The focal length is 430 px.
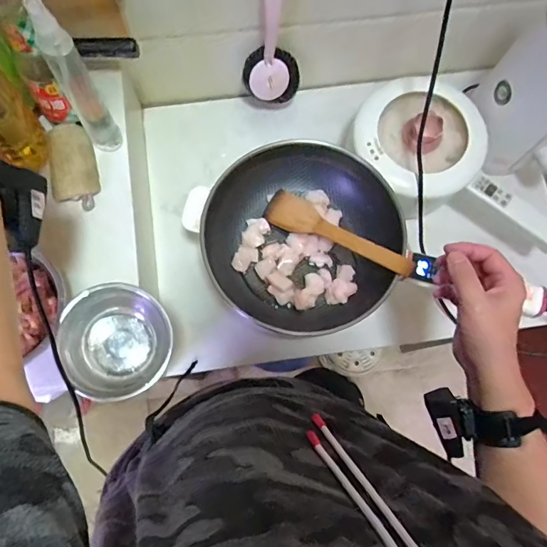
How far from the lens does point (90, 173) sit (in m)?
0.550

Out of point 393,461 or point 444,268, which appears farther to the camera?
point 444,268

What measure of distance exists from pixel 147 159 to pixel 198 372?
36.9 centimetres

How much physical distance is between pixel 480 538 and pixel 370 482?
6.9 centimetres

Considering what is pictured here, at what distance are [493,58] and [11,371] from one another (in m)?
0.724

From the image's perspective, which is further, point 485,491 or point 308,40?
point 308,40

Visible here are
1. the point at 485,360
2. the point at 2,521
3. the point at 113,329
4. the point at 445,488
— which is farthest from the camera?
the point at 113,329

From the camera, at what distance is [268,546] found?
21.0cm

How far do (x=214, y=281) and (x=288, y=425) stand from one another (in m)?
0.259

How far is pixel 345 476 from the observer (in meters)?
0.290

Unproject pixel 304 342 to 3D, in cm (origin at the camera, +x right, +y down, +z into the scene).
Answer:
(4.6, 10.6, 64.5)

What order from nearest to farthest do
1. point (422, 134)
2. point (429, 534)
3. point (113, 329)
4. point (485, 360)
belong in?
point (429, 534) → point (485, 360) → point (113, 329) → point (422, 134)

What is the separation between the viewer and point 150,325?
1.678ft

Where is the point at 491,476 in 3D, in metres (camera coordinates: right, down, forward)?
(0.222, 0.209, 0.440)

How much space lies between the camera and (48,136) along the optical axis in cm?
55.0

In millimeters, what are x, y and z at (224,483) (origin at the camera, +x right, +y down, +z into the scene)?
(-31, 132, 260)

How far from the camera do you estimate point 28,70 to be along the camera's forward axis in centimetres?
48.5

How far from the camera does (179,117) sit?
0.733m

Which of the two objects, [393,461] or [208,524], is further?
[393,461]

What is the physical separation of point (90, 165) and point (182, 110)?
0.796 feet

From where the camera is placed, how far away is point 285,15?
0.639 metres

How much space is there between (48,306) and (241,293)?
0.859 feet

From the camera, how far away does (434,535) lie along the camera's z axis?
0.251 metres
